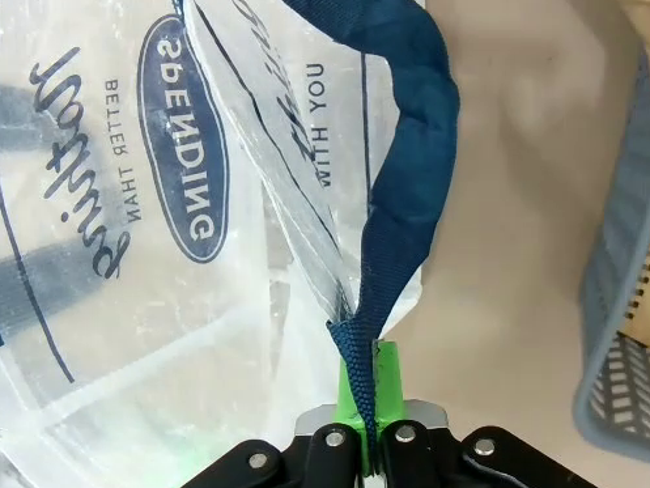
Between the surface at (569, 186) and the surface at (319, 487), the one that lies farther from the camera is the surface at (569, 186).
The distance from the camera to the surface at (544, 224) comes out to 29 centimeters.
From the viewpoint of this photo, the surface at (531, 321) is 30 centimeters away.
